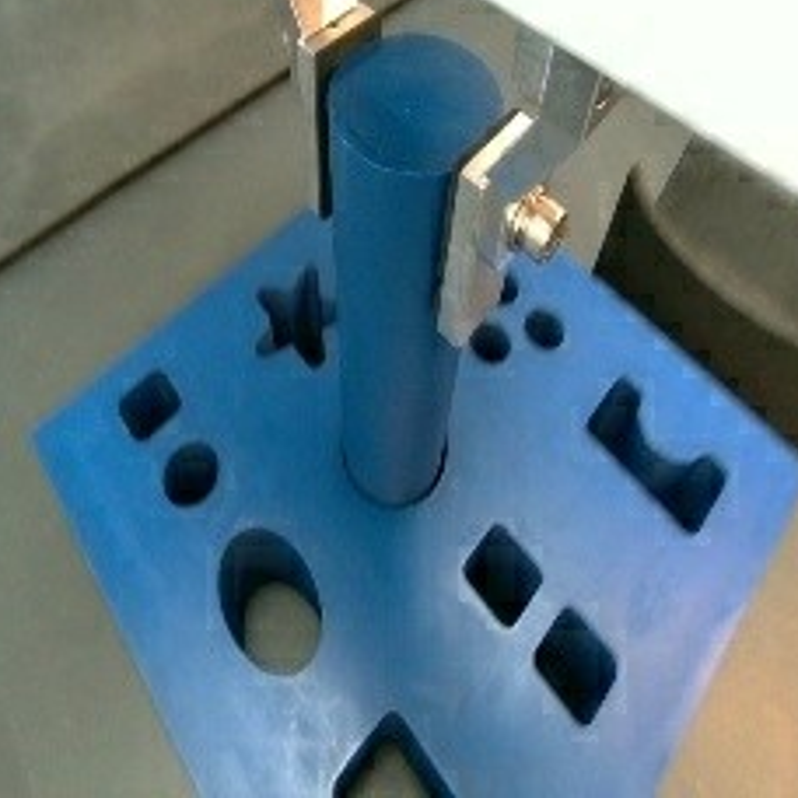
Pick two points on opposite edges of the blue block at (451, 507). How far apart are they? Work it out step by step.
Real span: about 28.5 cm
Edge pixels: (64, 507), (792, 507)
Apparent span = 792 - 64 = 728 px
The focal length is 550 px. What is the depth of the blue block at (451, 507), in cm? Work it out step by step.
Distance = focal length * real span / apparent span = 550 * 28.5 / 728 = 21.5 cm
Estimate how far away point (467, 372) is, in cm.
24.1
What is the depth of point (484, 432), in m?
0.228
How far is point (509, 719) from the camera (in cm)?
18.0
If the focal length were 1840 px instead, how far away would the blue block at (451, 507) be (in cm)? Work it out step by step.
Distance = focal length * real span / apparent span = 1840 * 28.5 / 728 = 72.0 cm
